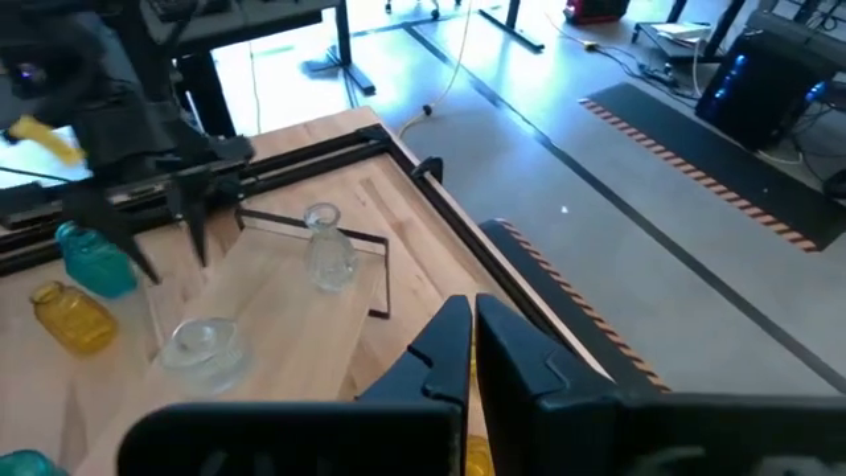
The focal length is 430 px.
longest side of the small amber vase at [77, 321] (cm) = 11.3
the small amber vase at [77, 321]–the teal vase at [98, 266] distance (cm) = 8.1
the small amber vase at [77, 321] depth (cm) = 56.0
